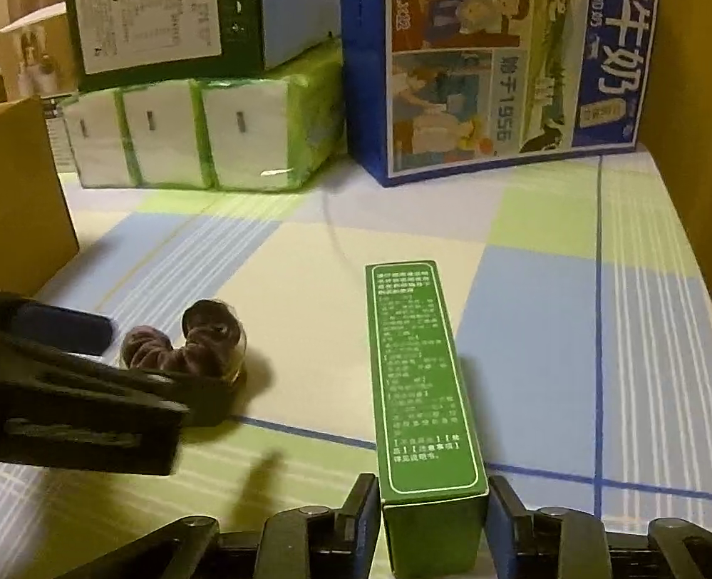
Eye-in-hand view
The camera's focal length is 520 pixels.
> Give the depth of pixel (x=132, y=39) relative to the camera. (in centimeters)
Depth: 38.7 cm.
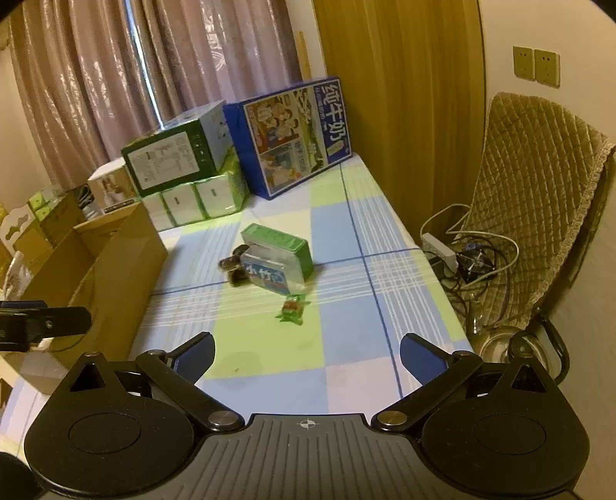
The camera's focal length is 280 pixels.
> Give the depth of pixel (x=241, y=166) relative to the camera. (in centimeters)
Depth: 63.3 cm.
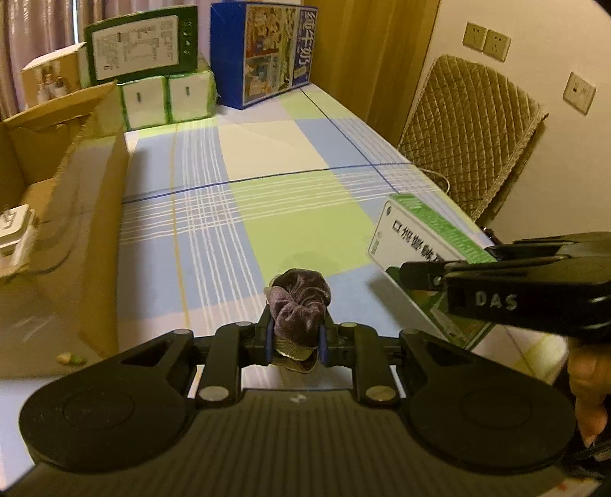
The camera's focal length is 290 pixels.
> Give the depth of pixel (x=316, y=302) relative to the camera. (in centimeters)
Depth: 13.9 cm.
